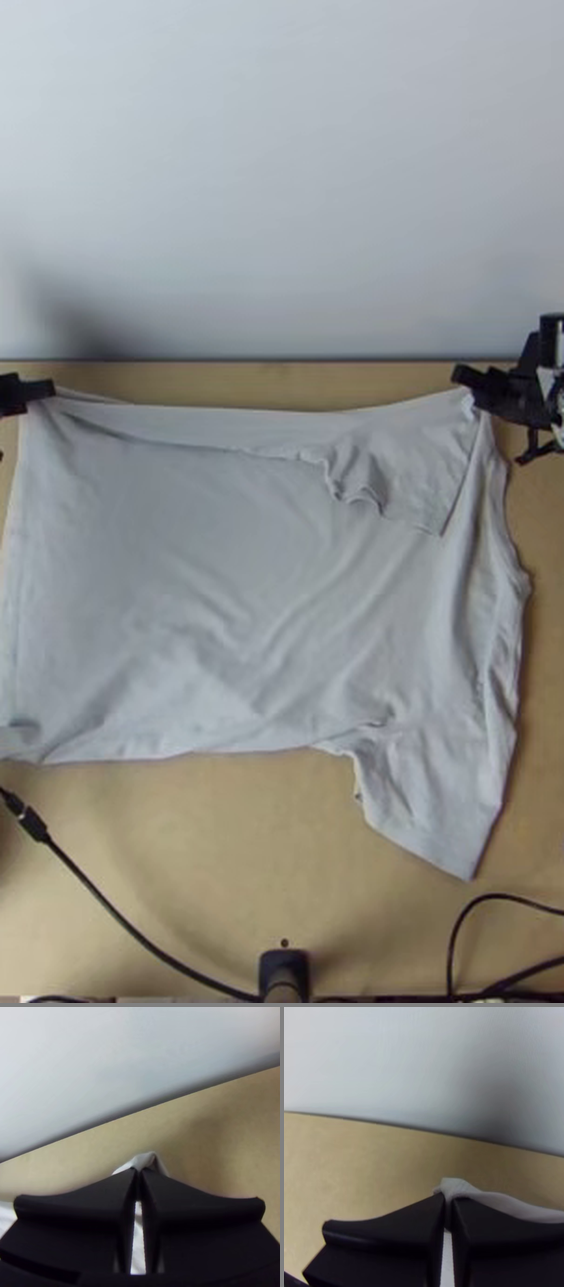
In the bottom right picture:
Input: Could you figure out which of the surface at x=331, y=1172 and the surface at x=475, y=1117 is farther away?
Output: the surface at x=475, y=1117
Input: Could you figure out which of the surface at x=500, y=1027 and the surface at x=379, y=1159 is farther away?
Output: the surface at x=379, y=1159
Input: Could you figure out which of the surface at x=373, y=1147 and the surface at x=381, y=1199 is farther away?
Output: the surface at x=373, y=1147
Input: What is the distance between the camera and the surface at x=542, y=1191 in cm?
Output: about 16.9 cm
